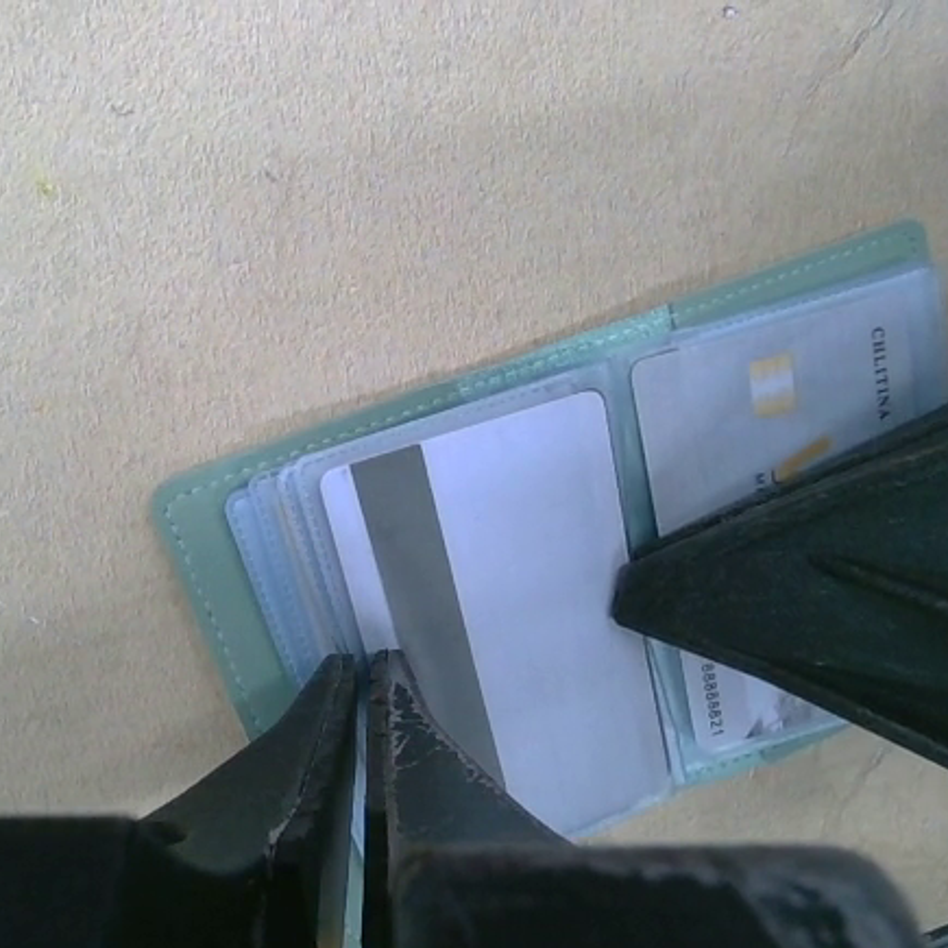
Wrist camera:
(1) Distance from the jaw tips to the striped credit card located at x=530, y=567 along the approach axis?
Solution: About 20mm
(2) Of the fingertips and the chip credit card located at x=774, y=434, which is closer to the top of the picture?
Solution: The chip credit card located at x=774, y=434
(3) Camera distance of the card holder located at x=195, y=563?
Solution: About 151mm
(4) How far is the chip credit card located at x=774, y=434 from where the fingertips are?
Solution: About 94mm
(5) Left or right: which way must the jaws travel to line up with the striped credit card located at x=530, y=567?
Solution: Right
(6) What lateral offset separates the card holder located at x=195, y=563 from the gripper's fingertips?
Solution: 30mm left
